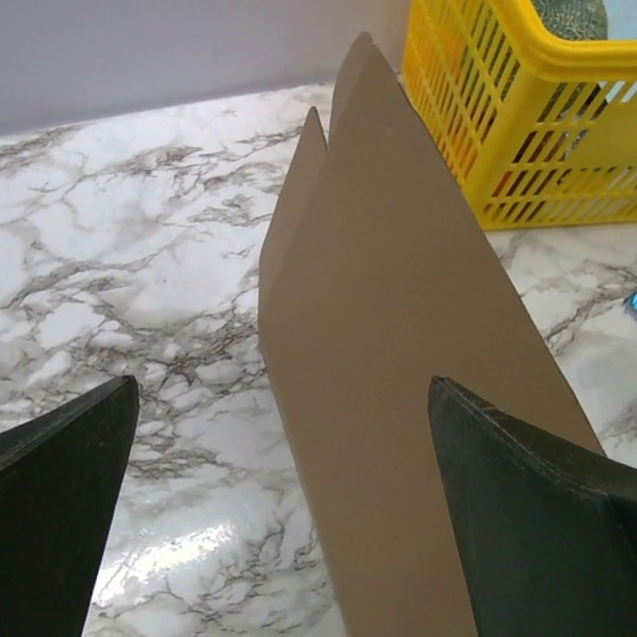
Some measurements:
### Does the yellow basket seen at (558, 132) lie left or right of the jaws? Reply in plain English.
With the gripper as reference, the yellow basket seen at (558, 132) sits to the right.

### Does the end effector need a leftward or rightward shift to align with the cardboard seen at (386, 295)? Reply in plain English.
To reach the cardboard seen at (386, 295), the hand has to go right.

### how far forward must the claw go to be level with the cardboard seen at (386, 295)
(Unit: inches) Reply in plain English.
Only counting the approach direction, the cardboard seen at (386, 295) is forward of the fingertip plane by 3.4 in.

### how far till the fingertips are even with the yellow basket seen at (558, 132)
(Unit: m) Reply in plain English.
Projected onto the approach axis, the distance from the fingertips to the yellow basket seen at (558, 132) comes to 0.305 m.

